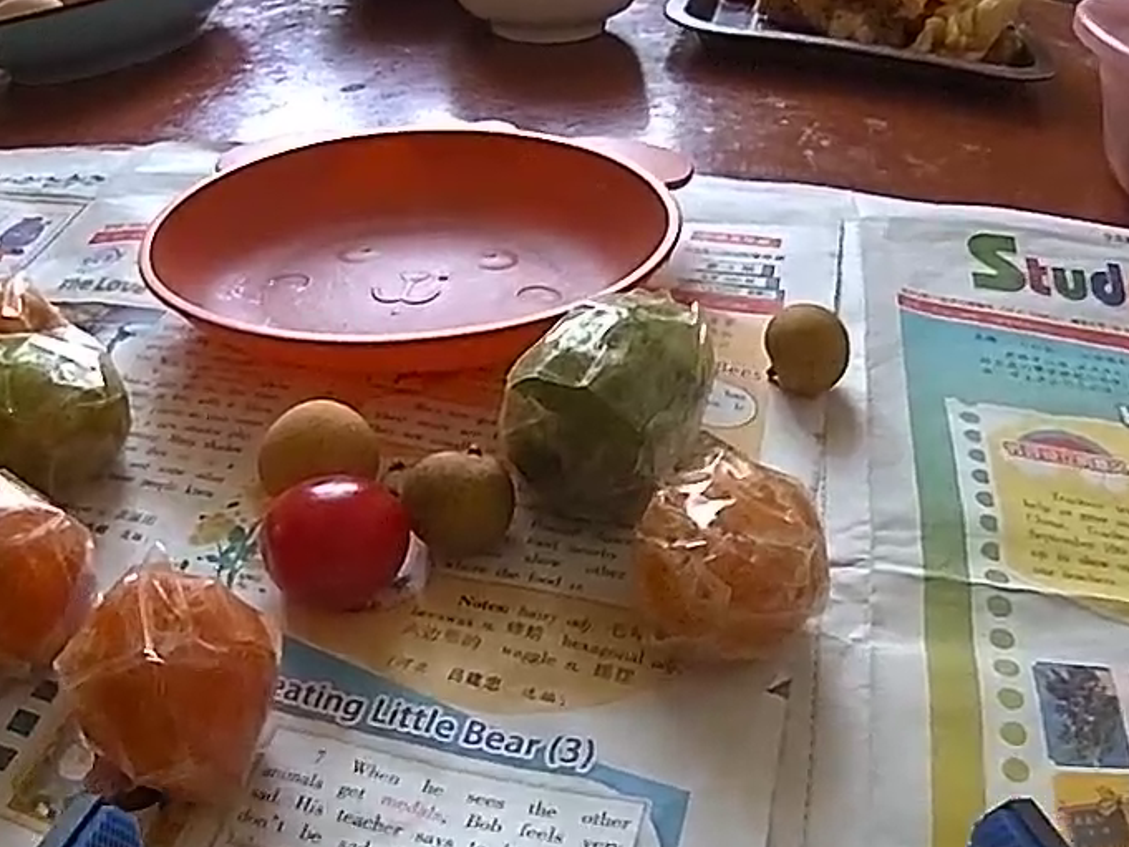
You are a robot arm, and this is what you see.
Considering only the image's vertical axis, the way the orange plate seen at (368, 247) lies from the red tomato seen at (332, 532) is up.
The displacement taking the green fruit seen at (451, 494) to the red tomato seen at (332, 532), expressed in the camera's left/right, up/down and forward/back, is 1 inch to the left, 0 inches down and 0 inches back.
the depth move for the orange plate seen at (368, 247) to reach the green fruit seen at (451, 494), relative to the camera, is closer
